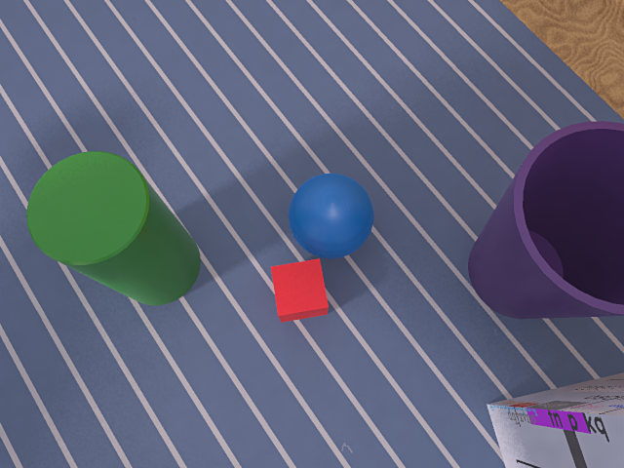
Question: Give an estimate of the distance between the cube near <299, 291> and the cup near <560, 228>. (in cm)
Answer: 13 centimeters

Question: What is the distance between the camera and the surface at <462, 88>? (in cm)
Answer: 27 centimeters

Question: At what distance from the camera does the cylinder near <112, 228> appear? (in cm)
Answer: 16 centimeters

Question: Depth of the cube near <299, 291> from the viewer? (in cm)
Answer: 22 centimeters

Question: what is distance of the ball near <331, 215> to the camera
(in cm)
Answer: 21 centimeters

Question: As seen in the photo, which lies farther from the camera: the surface at <221, 6> or the surface at <485, 248>?
Answer: the surface at <221, 6>

Question: What is the distance between the camera and the cup near <560, 228>? (in cm)
Answer: 23 centimeters

